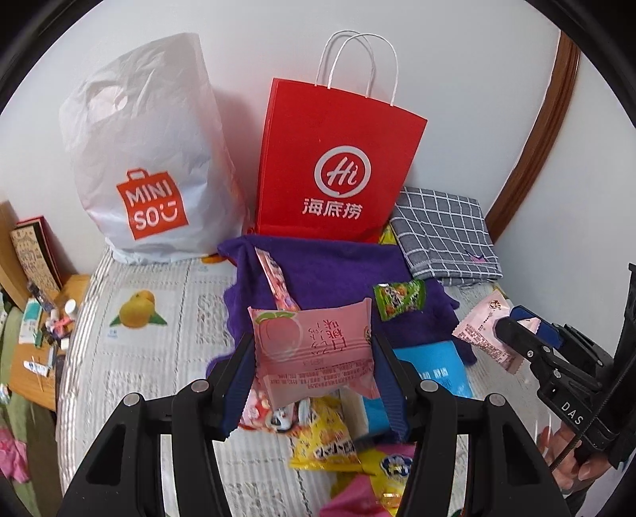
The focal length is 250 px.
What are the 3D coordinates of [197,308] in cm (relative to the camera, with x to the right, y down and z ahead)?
(-15.5, 4.3, 29.9)

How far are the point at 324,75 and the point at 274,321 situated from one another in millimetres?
388

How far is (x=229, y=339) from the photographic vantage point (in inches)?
11.14

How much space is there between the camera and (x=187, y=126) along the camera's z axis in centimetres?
19.9

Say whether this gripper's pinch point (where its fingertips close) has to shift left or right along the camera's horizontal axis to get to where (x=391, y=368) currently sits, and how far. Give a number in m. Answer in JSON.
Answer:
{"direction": "right", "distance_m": 0.029}

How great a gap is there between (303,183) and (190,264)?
8.37 inches

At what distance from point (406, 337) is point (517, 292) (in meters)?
0.538

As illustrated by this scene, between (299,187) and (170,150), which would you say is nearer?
(170,150)

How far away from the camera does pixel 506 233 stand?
58.6 centimetres

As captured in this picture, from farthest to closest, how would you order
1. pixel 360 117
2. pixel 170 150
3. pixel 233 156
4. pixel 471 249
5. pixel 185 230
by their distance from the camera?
1. pixel 471 249
2. pixel 233 156
3. pixel 185 230
4. pixel 360 117
5. pixel 170 150

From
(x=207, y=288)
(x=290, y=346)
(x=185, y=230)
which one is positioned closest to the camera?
(x=290, y=346)

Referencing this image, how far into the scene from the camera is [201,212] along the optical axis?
291 mm

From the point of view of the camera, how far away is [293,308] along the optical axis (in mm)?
312

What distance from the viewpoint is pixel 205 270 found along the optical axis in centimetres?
34.6

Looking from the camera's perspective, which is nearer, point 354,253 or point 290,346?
point 290,346

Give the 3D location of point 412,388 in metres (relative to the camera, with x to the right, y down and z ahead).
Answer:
(0.033, 0.037, 0.071)

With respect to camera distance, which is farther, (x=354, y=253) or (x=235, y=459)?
(x=354, y=253)

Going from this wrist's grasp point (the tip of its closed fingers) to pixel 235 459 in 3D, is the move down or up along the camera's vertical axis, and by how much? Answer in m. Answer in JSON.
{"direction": "down", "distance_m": 0.151}

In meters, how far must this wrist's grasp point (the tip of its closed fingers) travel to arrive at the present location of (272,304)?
0.204

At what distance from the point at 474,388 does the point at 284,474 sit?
30.5 centimetres

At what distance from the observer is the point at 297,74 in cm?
28.4

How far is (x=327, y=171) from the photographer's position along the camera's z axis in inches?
12.64

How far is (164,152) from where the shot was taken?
0.682 ft

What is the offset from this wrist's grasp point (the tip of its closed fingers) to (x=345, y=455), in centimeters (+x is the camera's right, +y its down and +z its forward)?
(2.9, 13.0, 5.1)

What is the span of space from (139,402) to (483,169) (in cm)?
74.4

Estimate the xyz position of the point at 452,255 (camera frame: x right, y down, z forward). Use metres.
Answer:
(0.282, -0.044, 0.440)

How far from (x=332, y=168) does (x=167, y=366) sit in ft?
1.096
